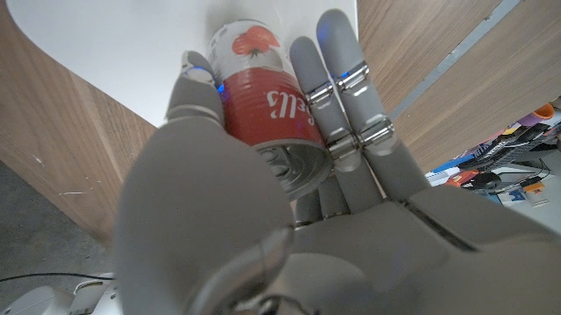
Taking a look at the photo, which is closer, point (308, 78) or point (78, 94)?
point (308, 78)

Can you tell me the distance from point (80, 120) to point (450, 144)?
1.866ft

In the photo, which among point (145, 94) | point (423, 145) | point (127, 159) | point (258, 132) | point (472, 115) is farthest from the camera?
point (423, 145)

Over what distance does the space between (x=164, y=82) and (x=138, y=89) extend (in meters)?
0.02

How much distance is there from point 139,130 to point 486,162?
43.74 inches

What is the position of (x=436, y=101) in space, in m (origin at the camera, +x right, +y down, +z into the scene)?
(0.217, -0.085, 0.271)

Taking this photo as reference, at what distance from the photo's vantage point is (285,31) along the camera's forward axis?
15.7cm

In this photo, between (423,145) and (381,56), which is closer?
(381,56)

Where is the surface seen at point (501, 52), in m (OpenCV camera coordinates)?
(0.252, -0.120, 0.222)

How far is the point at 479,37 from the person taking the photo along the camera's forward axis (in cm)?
20.2

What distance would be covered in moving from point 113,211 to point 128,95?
31.2 centimetres

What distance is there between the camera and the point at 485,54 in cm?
22.0

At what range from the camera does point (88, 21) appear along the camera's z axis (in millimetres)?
128

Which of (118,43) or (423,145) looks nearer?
(118,43)

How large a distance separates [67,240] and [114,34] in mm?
895

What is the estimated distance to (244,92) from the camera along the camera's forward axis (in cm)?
9.5

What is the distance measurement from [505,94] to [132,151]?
1.724 ft

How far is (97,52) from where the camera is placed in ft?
0.47

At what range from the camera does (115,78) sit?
0.520ft

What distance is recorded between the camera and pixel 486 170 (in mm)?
904

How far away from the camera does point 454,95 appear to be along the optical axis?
0.878ft

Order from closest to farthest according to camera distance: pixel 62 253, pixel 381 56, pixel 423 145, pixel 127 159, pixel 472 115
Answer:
pixel 381 56
pixel 127 159
pixel 472 115
pixel 423 145
pixel 62 253

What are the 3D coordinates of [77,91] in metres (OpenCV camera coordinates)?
(-0.189, -0.065, 0.180)
